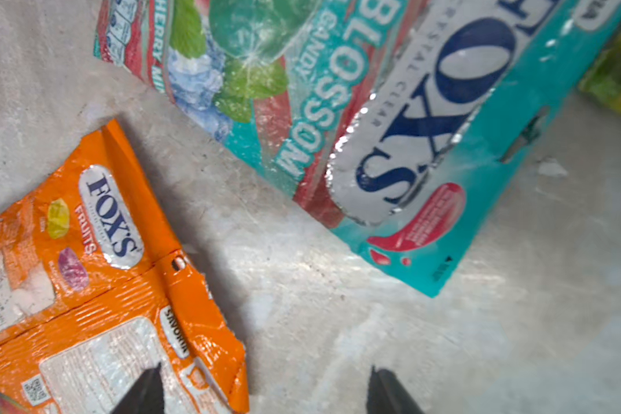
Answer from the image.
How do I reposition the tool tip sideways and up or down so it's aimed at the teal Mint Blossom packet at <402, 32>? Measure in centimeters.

Right: 3.7 cm, then up: 7.2 cm

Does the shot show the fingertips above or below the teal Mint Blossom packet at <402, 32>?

Below

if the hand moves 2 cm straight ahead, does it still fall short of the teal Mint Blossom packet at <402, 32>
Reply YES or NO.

YES

